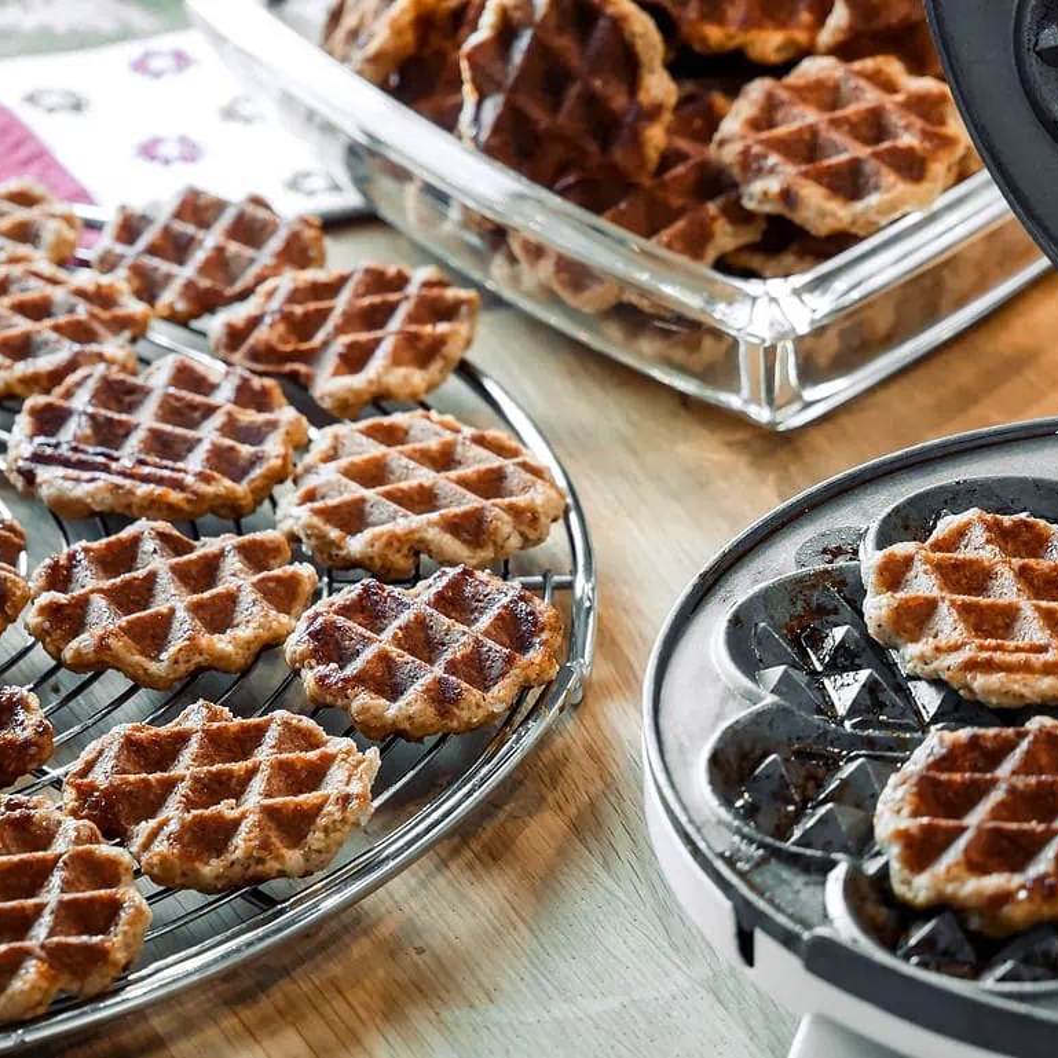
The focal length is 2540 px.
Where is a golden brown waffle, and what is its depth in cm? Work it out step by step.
Location: (226, 797)
Endpoints: (65, 794), (369, 797)
Apparent span = √((369 − 65)² + (797 − 794)²) = 304 px
True span ≈ 7.2 cm
Depth = focal length × true span / apparent span = 2540 × 7.2 / 304 = 60.2 cm
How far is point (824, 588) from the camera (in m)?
0.588
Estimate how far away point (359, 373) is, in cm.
74.9
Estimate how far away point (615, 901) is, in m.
0.612
